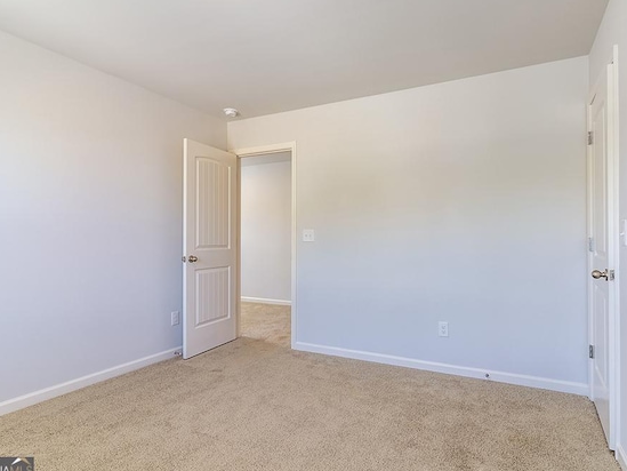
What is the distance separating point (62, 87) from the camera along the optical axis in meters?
2.58

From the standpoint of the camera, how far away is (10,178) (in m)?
2.31

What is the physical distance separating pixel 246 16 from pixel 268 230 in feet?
13.6

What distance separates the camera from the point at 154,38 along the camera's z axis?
7.56 feet

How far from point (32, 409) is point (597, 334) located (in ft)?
11.5

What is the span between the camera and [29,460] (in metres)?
1.81

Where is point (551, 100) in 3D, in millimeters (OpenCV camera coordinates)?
(1685, -959, 2522)

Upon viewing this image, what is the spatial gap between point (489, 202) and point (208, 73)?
2.34 metres

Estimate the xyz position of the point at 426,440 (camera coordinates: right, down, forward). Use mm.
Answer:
(599, 1085, 1899)

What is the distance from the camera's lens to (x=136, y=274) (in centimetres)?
307

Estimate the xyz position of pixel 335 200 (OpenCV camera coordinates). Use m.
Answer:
(0.20, -0.32, 3.38)

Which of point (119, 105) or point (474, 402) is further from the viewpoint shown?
point (119, 105)

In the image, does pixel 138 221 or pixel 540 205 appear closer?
pixel 540 205

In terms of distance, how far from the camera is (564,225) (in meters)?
2.47

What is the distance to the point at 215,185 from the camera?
363cm

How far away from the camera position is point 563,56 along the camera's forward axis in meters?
2.44

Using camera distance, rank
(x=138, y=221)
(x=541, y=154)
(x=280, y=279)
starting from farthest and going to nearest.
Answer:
1. (x=280, y=279)
2. (x=138, y=221)
3. (x=541, y=154)

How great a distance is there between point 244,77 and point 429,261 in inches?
81.2

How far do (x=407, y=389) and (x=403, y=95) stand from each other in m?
2.33

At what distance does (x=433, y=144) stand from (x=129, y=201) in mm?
2510

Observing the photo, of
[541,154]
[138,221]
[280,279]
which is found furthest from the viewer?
[280,279]

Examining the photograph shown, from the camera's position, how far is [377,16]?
6.69ft

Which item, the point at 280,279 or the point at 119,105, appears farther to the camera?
the point at 280,279
